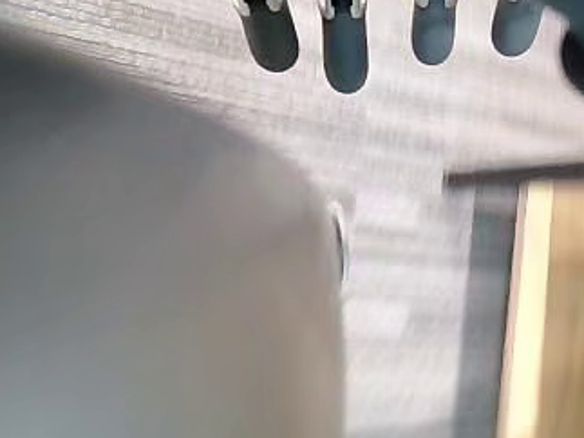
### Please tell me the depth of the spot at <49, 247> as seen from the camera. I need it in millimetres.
145

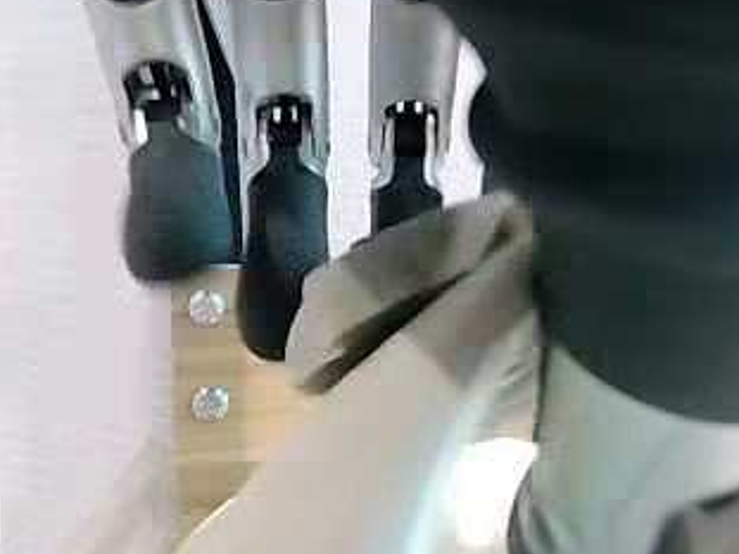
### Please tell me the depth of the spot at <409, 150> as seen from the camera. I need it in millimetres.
163

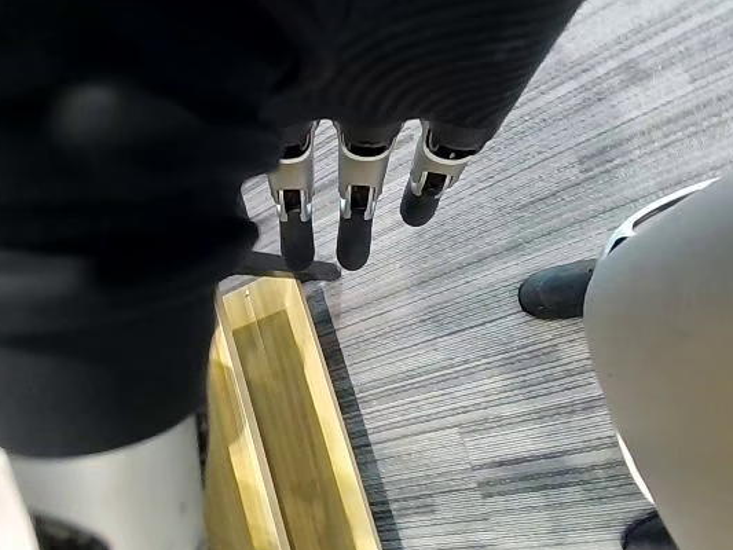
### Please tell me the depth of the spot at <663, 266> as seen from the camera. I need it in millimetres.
136

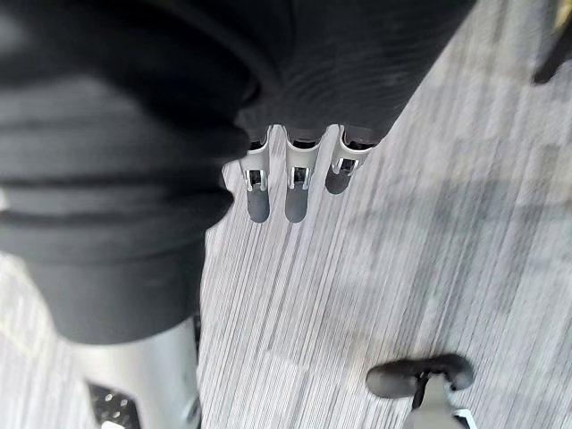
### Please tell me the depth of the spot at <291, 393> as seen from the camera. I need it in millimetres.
561

